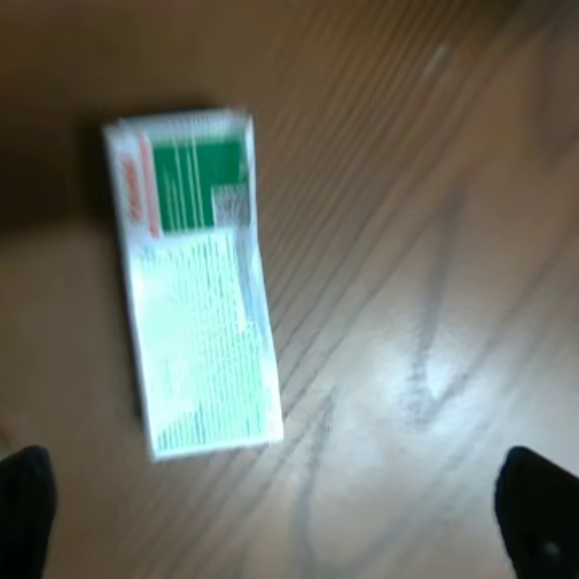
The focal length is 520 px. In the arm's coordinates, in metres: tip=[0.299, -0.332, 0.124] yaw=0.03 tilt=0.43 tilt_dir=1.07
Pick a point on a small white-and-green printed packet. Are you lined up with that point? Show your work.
Small white-and-green printed packet: pixel (197, 282)
Going straight down, the gripper lands at: (208, 357)
Error right in the picture ≈ -0.004 m
Error up in the picture ≈ 0.028 m
Picture right, in the arm's axes = (cos(yaw), sin(yaw)) = (cos(0.03), sin(0.03)) = (1.000, 0.030)
Picture up, in the arm's axes = (-sin(yaw), cos(yaw)) = (-0.030, 1.000)
Move = error right × picture right + error up × picture up = -0.004 × (1.000, 0.030) + 0.028 × (-0.030, 1.000) = (-0.005, 0.028) m
New position = tip + move = (0.299, -0.332) + (-0.005, 0.028) = (0.294, -0.304) m
Distance to move = √((-0.005)² + 0.028²) = 0.028 m
Lined up (within 0.02 m)? 0.028 ≥ 0.02, so no
